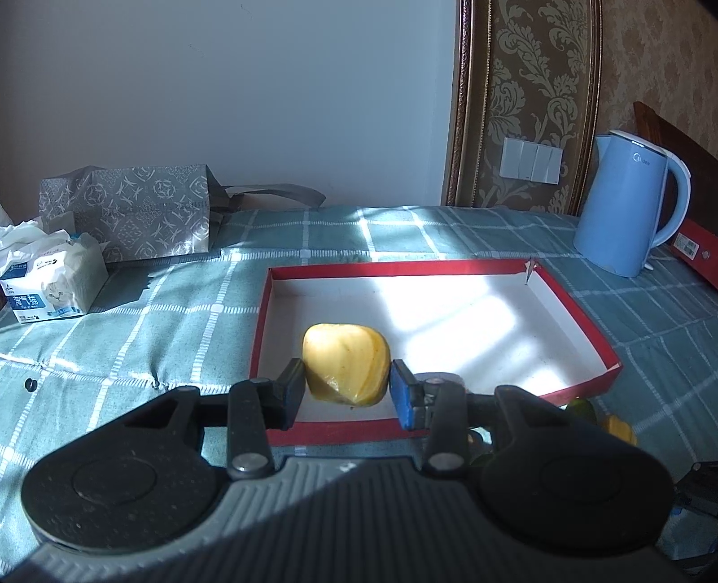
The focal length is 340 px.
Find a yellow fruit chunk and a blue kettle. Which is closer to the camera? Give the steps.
Yellow fruit chunk: at (345, 359), depth: about 13.1 cm
Blue kettle: at (617, 235), depth: about 41.0 cm
Depths: 13.1 < 41.0
Closer: yellow fruit chunk
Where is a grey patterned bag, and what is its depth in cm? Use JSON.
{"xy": [148, 211], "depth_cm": 38.5}
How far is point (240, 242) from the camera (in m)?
0.442
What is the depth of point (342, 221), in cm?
51.8
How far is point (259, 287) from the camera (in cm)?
36.7
